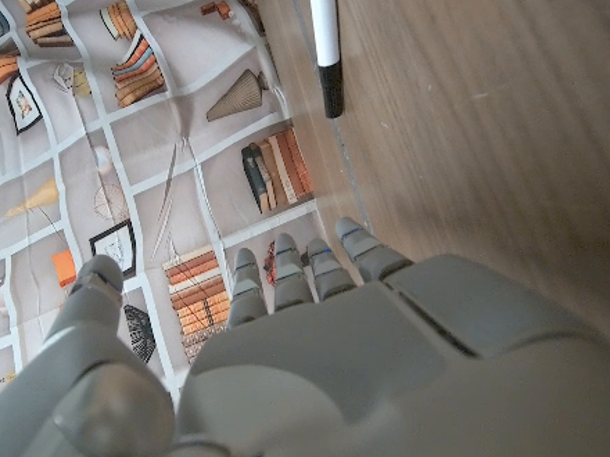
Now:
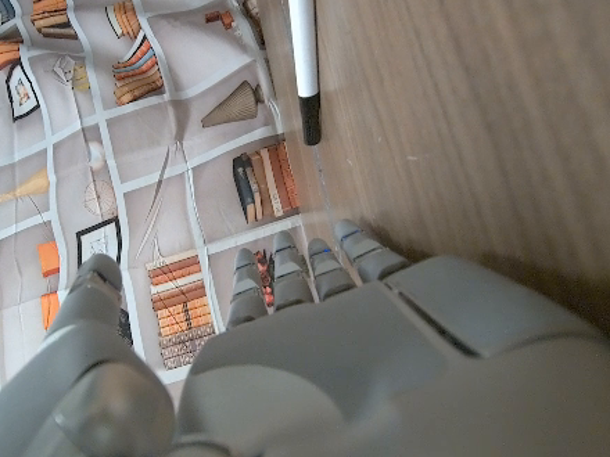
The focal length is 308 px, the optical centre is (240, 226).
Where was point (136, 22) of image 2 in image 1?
[132, 22]
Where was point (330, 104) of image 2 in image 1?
[355, 68]
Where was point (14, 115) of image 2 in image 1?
[18, 128]
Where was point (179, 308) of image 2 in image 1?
[199, 305]
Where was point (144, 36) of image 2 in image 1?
[141, 35]
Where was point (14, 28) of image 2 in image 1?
[10, 41]
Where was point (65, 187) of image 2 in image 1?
[75, 195]
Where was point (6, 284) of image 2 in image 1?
[24, 297]
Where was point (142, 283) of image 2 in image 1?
[159, 283]
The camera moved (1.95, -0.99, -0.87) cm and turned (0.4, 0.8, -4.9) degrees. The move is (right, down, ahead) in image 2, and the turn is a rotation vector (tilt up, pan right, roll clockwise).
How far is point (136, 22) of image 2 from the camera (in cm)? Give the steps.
Same point in image 1: (132, 22)
Lens distortion: small, but non-square pixels can throw off triangulation
Depth by eye ≈ 69.1 cm
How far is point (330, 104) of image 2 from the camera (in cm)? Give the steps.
Same point in image 1: (355, 68)
Lens distortion: small, but non-square pixels can throw off triangulation
Depth by eye ≈ 21.9 cm
